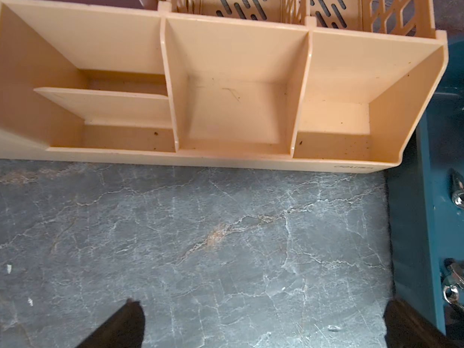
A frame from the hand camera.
[INFO] the organiser at 228,78 lateral position vs fingertips: Left: 27 millimetres.
[INFO] forward end effector travel left to the organiser at 228,78: 138 millimetres.
[INFO] Image up/down needed from the gripper axis for the organiser at 228,78: Up.
